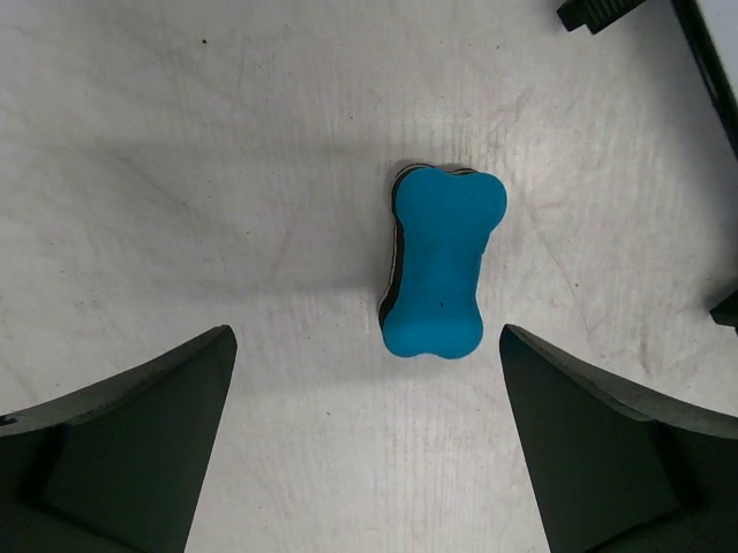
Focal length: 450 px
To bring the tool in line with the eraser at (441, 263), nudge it right.
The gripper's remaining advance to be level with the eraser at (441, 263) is 27mm.
